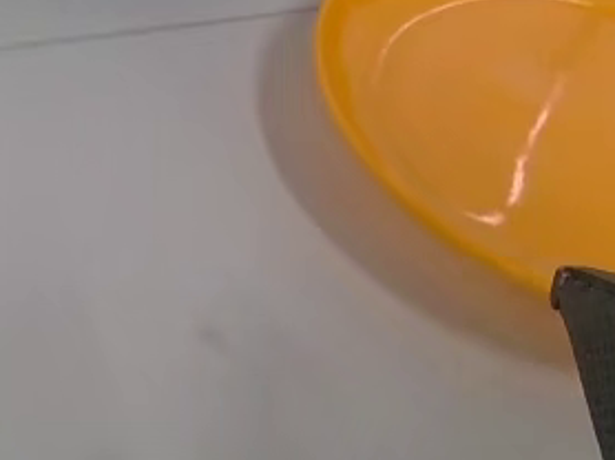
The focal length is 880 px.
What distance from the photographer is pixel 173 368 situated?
19.9 centimetres

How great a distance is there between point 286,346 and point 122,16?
0.153 metres

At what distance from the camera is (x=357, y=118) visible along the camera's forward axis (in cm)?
25.8

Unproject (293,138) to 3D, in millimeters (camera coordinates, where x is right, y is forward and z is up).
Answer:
(-5, 268, 28)

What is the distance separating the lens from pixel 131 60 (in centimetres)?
28.6

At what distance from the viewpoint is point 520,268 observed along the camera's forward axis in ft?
0.702

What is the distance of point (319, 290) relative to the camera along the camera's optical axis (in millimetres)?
224

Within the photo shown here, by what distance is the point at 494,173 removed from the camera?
0.850ft

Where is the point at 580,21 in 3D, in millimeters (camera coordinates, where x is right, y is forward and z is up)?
(97, 328, 75)

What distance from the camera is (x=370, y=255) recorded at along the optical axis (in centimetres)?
23.6

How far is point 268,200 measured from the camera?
0.247 meters

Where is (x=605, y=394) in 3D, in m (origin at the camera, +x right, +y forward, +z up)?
(0.031, 0.099, -0.018)

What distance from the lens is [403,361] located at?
210mm

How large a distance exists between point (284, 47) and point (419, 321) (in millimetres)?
123
